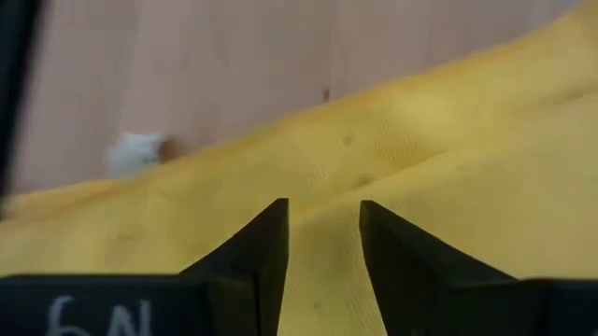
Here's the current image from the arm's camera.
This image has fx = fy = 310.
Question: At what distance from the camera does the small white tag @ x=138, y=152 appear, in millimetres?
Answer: ~140 mm

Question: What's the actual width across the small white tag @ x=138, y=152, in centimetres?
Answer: ~1.7 cm

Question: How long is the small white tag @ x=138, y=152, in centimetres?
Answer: ~2.6 cm

